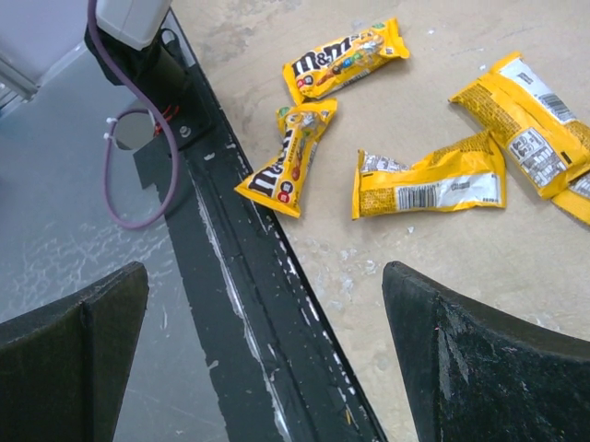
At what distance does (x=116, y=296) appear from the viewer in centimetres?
11.4

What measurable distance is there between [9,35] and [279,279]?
0.65 metres

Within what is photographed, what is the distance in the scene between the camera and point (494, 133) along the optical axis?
1.079ft

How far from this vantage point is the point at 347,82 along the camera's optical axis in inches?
16.37

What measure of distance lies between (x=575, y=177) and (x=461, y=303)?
250 mm

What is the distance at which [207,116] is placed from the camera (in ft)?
1.56

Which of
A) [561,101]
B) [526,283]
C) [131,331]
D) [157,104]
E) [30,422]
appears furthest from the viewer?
[157,104]

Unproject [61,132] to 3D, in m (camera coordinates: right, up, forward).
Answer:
(-0.366, 0.139, 0.603)

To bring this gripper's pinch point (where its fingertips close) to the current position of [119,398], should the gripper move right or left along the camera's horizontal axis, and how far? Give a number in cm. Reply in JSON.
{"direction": "left", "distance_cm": 4.1}

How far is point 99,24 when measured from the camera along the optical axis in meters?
0.38

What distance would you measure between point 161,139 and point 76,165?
153 mm

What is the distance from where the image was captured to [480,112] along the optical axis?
1.102 ft

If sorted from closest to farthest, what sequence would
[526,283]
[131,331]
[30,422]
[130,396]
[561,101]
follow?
1. [30,422]
2. [131,331]
3. [526,283]
4. [561,101]
5. [130,396]

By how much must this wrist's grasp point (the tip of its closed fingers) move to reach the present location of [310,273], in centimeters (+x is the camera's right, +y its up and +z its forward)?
(2.4, -2.9, 20.8)

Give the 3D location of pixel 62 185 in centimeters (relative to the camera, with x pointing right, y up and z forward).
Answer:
(-33.1, 5.0, 54.5)

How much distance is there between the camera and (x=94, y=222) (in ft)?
1.60

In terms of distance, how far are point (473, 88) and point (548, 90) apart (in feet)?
0.18

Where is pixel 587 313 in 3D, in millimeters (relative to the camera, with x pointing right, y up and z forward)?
(191, -61, 271)

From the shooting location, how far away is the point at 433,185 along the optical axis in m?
0.32

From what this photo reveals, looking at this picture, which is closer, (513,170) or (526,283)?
(526,283)

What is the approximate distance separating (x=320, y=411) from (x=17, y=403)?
27.2 cm

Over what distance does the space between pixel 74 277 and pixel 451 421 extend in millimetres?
477

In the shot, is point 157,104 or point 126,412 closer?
point 126,412

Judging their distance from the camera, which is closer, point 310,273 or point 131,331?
point 131,331

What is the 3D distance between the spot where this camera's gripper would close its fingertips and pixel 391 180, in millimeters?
202

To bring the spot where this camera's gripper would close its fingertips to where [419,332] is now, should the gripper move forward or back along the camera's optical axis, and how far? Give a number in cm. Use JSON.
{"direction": "back", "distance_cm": 3.4}

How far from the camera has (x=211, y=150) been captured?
0.46 meters
